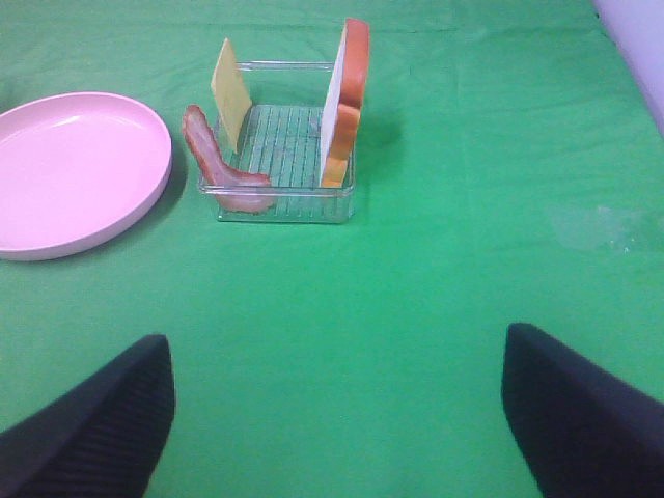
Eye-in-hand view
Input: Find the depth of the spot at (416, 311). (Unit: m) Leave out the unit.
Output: 0.404
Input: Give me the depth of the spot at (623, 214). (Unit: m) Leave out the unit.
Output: 0.467
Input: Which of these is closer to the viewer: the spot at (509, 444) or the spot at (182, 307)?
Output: spot at (509, 444)
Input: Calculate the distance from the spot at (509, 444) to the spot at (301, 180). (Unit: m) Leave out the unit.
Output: 0.285
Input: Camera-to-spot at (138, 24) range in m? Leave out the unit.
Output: 0.682
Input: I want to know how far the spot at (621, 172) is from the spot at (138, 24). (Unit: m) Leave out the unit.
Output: 0.599
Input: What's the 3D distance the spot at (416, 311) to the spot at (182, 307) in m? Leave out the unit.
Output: 0.184
